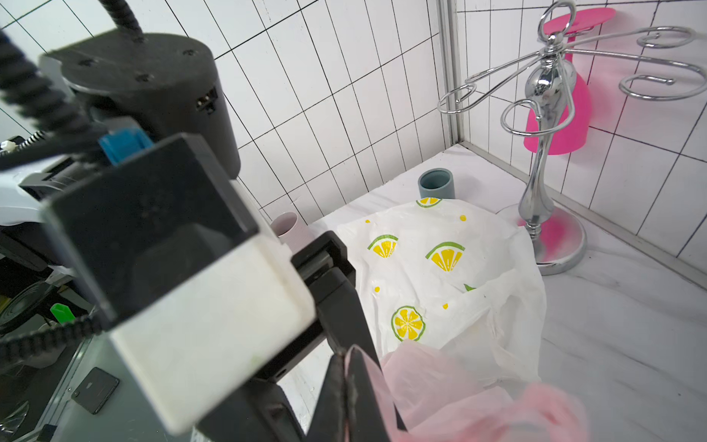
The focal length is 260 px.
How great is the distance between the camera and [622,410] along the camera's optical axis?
1.028 feet

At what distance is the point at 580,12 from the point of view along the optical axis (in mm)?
370

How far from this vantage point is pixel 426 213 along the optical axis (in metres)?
0.555

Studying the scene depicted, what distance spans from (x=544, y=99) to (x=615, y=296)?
30.4 cm

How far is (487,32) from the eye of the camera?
0.549 meters

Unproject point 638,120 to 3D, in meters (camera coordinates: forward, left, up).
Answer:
(0.374, -0.404, 0.132)

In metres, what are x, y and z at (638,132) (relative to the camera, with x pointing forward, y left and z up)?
(0.379, -0.410, 0.118)

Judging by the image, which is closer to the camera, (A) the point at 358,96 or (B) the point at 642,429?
(B) the point at 642,429

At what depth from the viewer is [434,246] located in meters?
0.520

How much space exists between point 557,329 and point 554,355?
3.9cm

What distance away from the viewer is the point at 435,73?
2.297 ft

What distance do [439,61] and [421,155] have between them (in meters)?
0.242

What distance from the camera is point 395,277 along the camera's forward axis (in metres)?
0.536

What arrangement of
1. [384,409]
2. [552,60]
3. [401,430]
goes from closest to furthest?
[384,409]
[401,430]
[552,60]

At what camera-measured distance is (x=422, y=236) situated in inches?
21.46

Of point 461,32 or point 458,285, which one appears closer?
point 458,285

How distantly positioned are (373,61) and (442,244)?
44.7cm
